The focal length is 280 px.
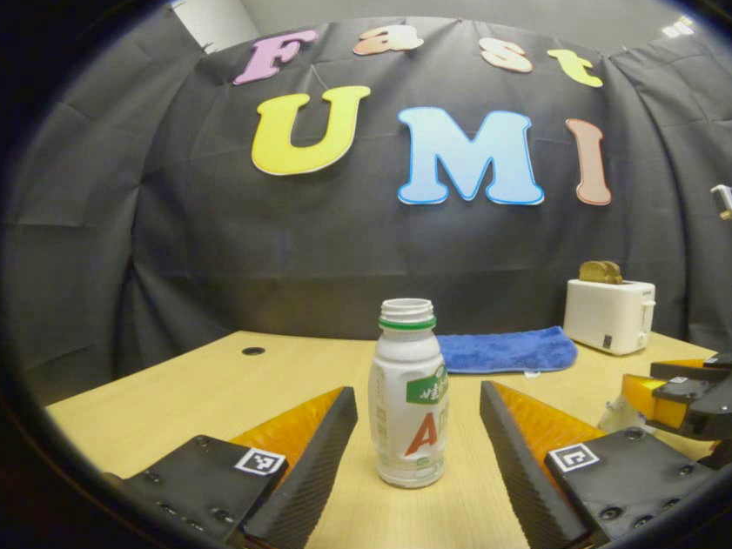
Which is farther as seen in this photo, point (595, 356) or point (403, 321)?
point (595, 356)

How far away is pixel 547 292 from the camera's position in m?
0.597

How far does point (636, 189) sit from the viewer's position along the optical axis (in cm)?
50.2

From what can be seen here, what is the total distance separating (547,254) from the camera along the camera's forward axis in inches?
23.18

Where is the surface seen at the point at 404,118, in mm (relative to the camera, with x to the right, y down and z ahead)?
(85, -469, 627)

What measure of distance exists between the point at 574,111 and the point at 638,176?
314 millimetres

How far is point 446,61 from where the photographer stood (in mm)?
590

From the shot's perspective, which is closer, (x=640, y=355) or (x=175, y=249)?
(x=640, y=355)

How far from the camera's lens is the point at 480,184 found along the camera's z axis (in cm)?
60.5

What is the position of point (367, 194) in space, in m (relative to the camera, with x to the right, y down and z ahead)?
(0.000, -0.221, 0.655)

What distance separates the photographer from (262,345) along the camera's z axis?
2.173 feet

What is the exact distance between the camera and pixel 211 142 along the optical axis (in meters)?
0.738

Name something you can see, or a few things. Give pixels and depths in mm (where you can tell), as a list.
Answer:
- teapot [619, 415]: 163 mm
- uncapped white water bottle [408, 393]
- wooden table [218, 384]: 422 mm

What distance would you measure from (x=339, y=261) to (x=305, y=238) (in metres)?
0.113

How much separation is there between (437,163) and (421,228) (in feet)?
0.637

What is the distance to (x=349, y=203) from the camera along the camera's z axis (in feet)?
2.180

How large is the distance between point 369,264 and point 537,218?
1.452ft

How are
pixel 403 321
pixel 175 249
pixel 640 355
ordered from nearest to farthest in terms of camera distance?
1. pixel 403 321
2. pixel 640 355
3. pixel 175 249
